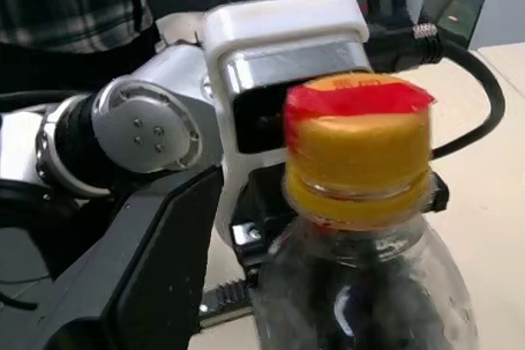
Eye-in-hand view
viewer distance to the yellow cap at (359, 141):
7.1 cm
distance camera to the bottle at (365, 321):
9.1 cm
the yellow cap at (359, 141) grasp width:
2.5 cm
